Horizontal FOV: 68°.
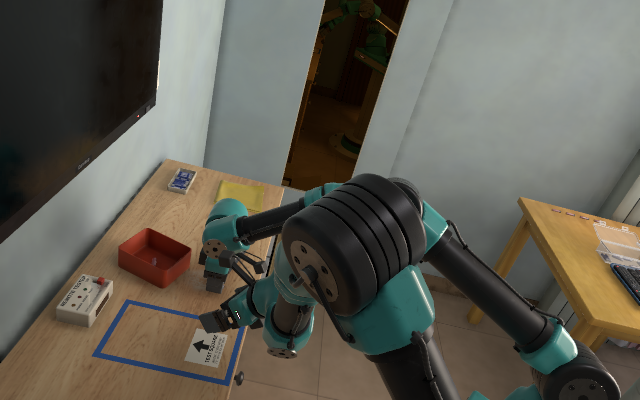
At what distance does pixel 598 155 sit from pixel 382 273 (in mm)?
2233

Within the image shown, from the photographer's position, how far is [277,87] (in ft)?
7.04

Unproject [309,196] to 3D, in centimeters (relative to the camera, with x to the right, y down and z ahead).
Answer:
(-2.1, -0.7, 92.2)

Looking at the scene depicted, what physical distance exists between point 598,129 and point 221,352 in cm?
200.5

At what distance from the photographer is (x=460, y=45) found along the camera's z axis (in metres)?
2.03

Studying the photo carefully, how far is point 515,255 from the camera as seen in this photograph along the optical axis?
2299mm

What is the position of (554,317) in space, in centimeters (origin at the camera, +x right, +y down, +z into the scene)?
(43.4, 21.7, 87.2)

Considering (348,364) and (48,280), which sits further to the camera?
(348,364)

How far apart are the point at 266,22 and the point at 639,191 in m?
1.87

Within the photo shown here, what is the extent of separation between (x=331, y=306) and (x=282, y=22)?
178.1 cm

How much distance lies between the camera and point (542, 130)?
7.200 feet

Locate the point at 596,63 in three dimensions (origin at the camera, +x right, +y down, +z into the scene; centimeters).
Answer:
(119.0, -58.7, 203.0)

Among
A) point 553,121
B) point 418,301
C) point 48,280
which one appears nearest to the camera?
point 418,301

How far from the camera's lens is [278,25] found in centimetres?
201.1

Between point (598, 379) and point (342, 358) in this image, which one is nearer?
point (598, 379)

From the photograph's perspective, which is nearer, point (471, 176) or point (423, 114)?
point (423, 114)

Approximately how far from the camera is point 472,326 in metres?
2.52

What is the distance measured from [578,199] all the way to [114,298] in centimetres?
219.7

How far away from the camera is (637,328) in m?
1.56

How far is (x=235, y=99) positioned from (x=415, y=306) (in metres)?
1.90

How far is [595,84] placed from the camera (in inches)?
81.68

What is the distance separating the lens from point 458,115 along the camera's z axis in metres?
2.18

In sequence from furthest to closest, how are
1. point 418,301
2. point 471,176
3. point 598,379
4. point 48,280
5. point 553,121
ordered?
point 471,176 → point 553,121 → point 48,280 → point 598,379 → point 418,301
